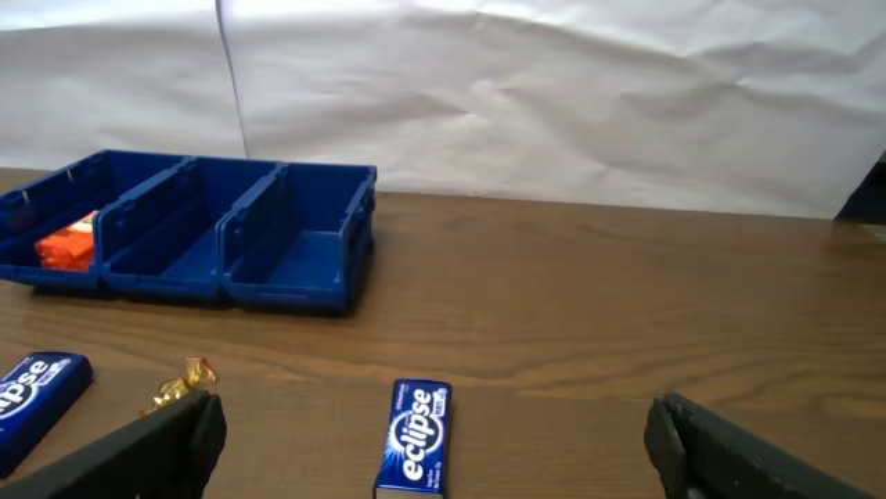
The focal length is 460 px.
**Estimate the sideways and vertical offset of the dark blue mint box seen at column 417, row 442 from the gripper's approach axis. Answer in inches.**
You'd move 0.6 inches left and 5.6 inches down.

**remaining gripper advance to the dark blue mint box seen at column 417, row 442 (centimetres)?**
10.2 centimetres forward.

